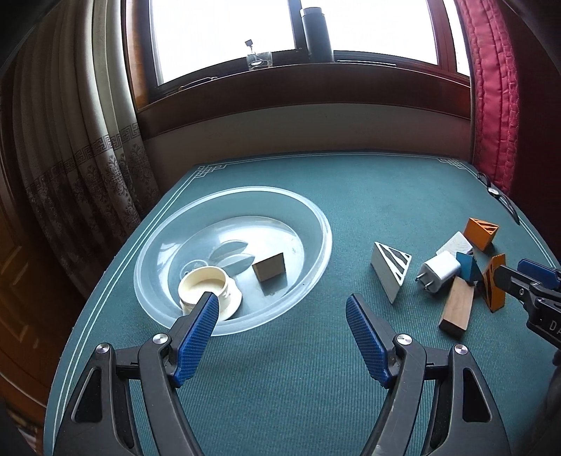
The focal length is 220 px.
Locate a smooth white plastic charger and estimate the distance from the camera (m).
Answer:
(440, 270), 0.162 m

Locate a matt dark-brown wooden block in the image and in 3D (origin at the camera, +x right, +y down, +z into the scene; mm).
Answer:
[456,308], at (157, 64, 136)

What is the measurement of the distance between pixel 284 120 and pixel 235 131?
0.14 m

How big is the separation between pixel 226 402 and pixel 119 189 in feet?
2.16

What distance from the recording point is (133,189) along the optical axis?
1.895 ft

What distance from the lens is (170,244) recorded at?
0.26 metres

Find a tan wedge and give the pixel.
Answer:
(269, 266)

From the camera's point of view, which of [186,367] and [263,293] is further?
[263,293]

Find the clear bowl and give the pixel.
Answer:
[315,225]

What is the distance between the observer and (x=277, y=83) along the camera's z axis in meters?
0.44

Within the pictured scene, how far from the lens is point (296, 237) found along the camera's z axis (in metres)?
0.26

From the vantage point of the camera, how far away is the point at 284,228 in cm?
27.4

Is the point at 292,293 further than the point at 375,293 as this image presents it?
No

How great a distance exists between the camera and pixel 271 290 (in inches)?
8.01

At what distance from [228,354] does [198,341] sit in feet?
0.30

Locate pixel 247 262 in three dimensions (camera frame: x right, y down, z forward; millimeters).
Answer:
(-37, 27, 235)

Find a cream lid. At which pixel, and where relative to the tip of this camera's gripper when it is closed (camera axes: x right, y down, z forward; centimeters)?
(206, 285), offset (-7.3, 1.3, 7.1)

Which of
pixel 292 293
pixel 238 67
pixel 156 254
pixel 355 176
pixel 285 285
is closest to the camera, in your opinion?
pixel 292 293

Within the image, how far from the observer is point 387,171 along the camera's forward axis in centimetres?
37.7

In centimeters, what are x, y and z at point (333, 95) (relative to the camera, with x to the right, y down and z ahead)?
(13.3, -35.3, 44.2)

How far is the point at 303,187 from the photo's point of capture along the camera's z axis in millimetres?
355

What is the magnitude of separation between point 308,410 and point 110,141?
2.533 feet
